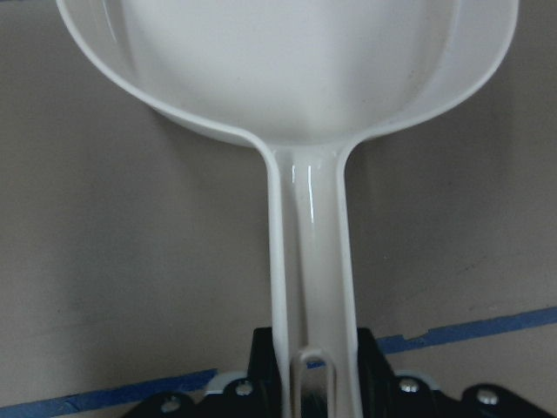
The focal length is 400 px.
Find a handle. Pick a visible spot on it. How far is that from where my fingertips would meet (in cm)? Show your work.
Where the fingertips would meet: at (312, 355), depth ≈ 16.0 cm
Handle: at (312, 287), depth ≈ 15.4 cm
Forward = object depth - fingertip depth = 15.4 - 16.0 = -0.6 cm
Right of the fingertips ≈ -0.1 cm
Down from the fingertips ≈ -2.8 cm
Total distance = √(forward² + right² + down²) = √((-0.6)² + (-0.1)² + (-2.8)²) = 2.9 cm
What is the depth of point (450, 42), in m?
0.22
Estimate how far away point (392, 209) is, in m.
0.24
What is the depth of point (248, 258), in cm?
23.4
